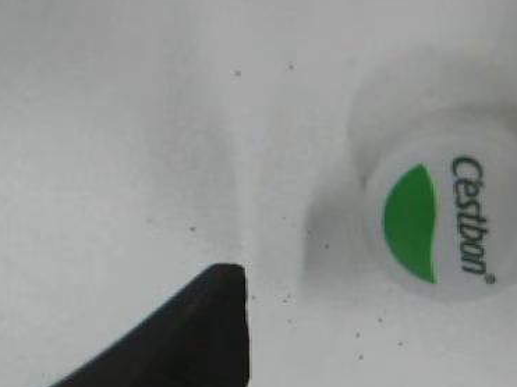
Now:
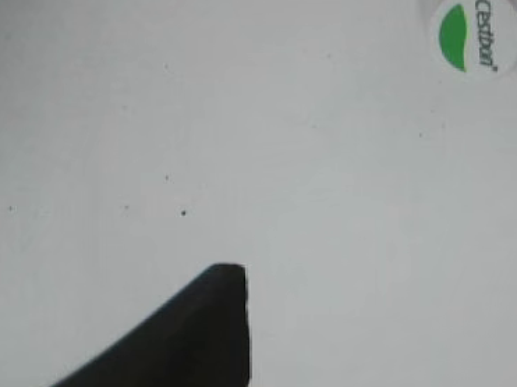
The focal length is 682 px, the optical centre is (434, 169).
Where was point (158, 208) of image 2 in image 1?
out of view
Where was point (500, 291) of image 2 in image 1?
out of view
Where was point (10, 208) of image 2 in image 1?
out of view
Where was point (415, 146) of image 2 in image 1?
[349, 371]
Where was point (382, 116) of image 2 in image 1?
[287, 321]
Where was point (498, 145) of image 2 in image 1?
[497, 375]
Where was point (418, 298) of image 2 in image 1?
out of view
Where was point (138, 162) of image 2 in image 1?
out of view
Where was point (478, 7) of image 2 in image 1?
[456, 164]
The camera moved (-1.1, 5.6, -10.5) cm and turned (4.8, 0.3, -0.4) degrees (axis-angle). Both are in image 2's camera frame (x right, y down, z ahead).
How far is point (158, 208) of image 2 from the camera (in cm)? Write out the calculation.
Match in image 1: out of view, so can't triangulate
Estimated depth ~ 24.6 cm
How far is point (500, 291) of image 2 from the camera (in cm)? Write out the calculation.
Match in image 1: out of view, so can't triangulate
Estimated depth ~ 24.0 cm
